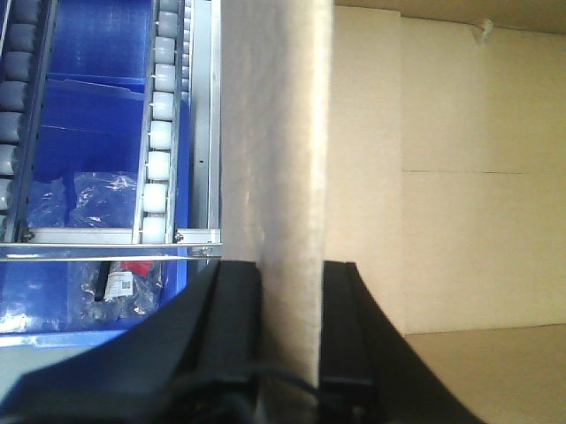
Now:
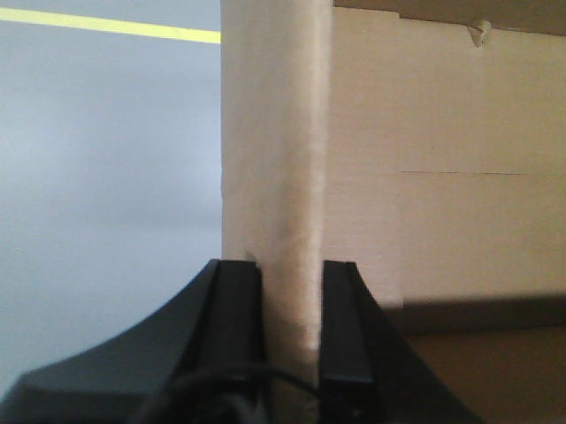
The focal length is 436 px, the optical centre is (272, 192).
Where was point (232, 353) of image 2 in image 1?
on the gripper
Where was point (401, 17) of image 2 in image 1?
[402, 16]
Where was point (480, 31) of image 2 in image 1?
[482, 29]
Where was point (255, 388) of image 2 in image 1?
on the gripper
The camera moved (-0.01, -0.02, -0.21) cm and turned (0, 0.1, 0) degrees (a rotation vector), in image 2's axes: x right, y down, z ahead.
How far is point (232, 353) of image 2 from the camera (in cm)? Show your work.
In image 1: it moves with the camera, so can't triangulate
Estimated depth: about 7.8 cm
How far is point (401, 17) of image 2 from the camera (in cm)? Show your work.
In image 1: (402, 16)
Lens distortion: small
Corrected for the turn = (402, 16) rotated by (0, -0.1, 0) degrees = (401, 16)
Shift in y = 16 - 17 = -1 px, too small to triangulate
Estimated depth: about 34.2 cm
